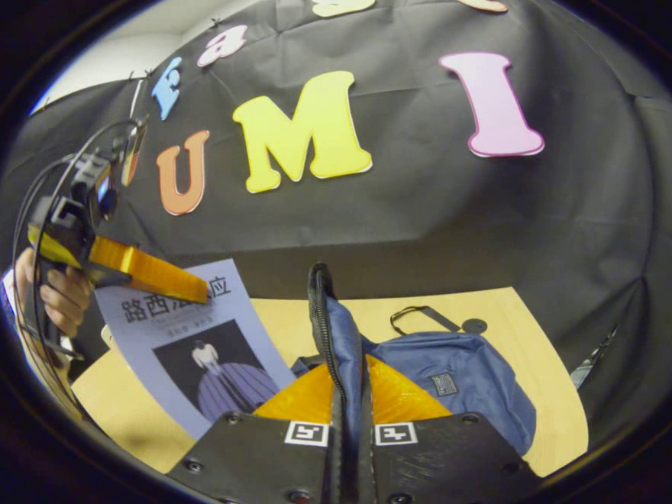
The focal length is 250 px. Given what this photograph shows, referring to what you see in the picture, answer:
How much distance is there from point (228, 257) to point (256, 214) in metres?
0.200

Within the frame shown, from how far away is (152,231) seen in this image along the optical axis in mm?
841

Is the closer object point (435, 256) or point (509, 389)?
point (509, 389)

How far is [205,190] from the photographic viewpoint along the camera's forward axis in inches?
26.73

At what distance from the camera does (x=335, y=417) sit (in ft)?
0.250

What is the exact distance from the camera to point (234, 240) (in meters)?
0.695

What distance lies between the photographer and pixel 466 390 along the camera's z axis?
24.0cm

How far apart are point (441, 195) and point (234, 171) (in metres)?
0.552

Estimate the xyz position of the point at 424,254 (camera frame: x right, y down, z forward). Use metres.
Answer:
(0.206, 0.007, 0.539)

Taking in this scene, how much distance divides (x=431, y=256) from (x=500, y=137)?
13.51 inches

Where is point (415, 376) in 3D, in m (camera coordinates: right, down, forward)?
(0.110, 0.202, 0.291)

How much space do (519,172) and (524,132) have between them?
10.1cm

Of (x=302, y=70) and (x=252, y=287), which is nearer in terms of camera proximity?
(x=302, y=70)

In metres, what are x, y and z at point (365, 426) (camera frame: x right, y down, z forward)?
(0.010, 0.076, 0.071)

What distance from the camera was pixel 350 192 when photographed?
1.764 ft

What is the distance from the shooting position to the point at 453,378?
0.268 meters

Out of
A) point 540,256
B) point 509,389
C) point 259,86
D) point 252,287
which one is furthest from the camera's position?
point 252,287

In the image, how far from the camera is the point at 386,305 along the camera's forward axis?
0.596 meters

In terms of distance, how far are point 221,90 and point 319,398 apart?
2.854ft

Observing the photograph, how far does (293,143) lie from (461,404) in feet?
2.185

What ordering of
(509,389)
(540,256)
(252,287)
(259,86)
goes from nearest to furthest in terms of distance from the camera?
1. (509,389)
2. (540,256)
3. (259,86)
4. (252,287)

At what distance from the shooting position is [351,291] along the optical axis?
643mm

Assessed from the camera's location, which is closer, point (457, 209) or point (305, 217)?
point (457, 209)
